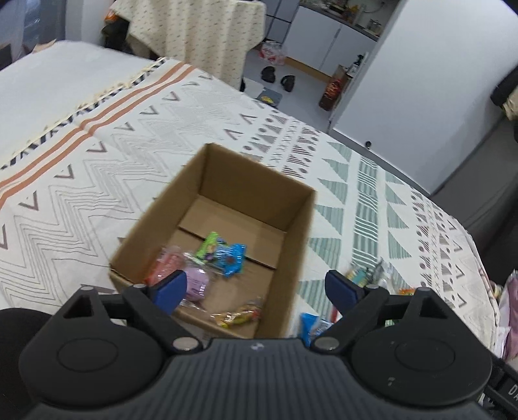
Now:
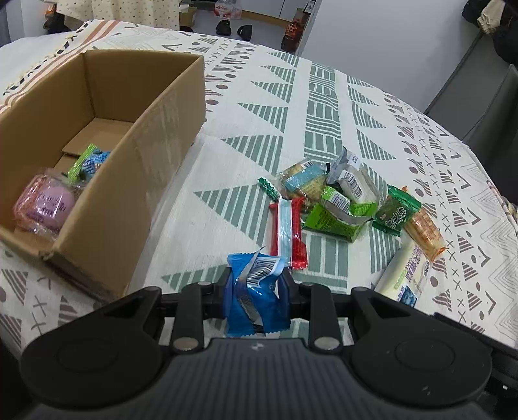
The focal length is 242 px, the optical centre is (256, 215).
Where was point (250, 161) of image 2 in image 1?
[321, 259]
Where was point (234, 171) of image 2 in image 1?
[311, 267]
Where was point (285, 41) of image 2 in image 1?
[324, 99]
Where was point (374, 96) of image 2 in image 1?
[404, 194]
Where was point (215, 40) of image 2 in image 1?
[285, 119]
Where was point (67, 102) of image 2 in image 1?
[190, 186]
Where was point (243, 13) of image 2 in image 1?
[287, 59]
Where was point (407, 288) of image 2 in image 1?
hidden
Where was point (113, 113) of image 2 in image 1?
[222, 199]
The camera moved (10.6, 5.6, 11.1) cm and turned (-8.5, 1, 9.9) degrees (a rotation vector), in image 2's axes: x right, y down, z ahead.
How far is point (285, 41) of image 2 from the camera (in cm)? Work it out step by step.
Same point in image 1: (324, 99)
Lens distortion: too large to triangulate
Depth ≈ 143.4 cm
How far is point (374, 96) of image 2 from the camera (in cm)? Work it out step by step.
Same point in image 1: (404, 194)
Lens distortion: too large to triangulate
Depth ≈ 43.3 cm
